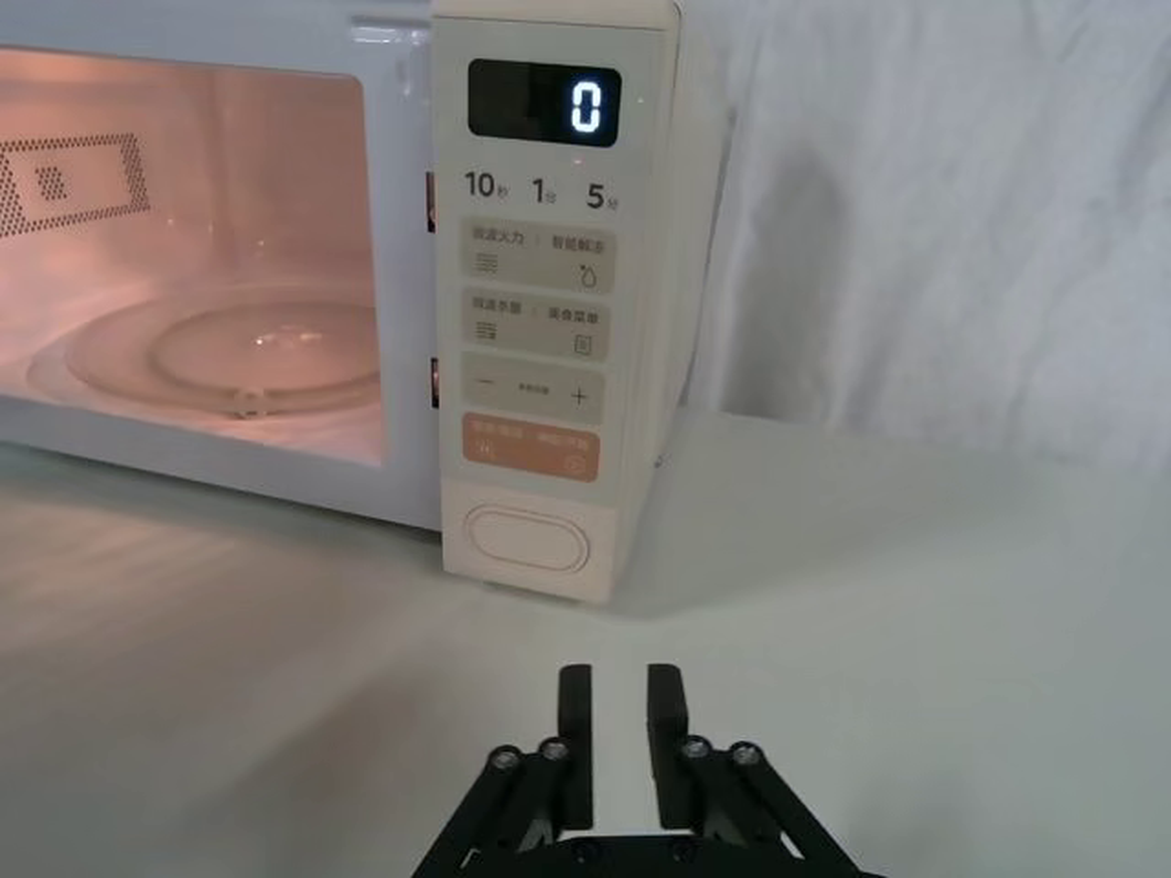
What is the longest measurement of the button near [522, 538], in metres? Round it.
Probably 0.06 metres.
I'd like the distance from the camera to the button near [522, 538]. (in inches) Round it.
The button near [522, 538] sits about 13 inches away.
